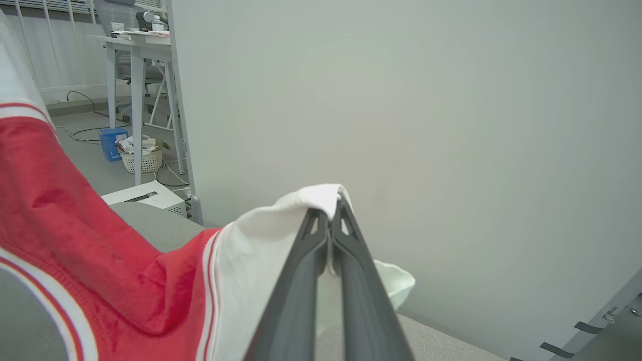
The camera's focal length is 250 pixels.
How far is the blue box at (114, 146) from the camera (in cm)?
176.6
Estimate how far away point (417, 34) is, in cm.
43.8
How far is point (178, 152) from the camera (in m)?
1.590
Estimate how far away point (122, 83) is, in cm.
255.1
